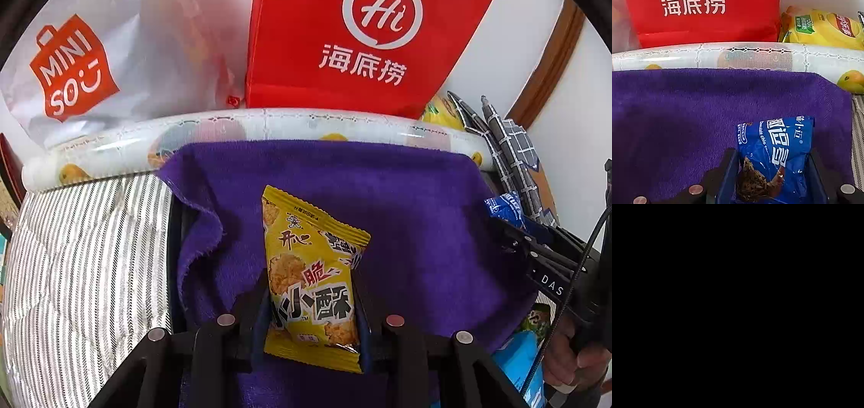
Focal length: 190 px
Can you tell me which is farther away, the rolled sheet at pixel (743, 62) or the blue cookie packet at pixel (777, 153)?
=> The rolled sheet.
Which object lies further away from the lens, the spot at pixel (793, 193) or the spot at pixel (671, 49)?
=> The spot at pixel (671, 49).
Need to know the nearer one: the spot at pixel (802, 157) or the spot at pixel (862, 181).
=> The spot at pixel (802, 157).
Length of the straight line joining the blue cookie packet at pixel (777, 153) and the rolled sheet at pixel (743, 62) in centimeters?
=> ~13.0 cm.
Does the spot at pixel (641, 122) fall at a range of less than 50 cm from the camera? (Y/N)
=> Y.
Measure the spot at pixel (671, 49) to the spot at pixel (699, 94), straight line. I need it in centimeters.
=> ~7.0 cm.
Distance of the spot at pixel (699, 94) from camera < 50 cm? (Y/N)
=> Y.
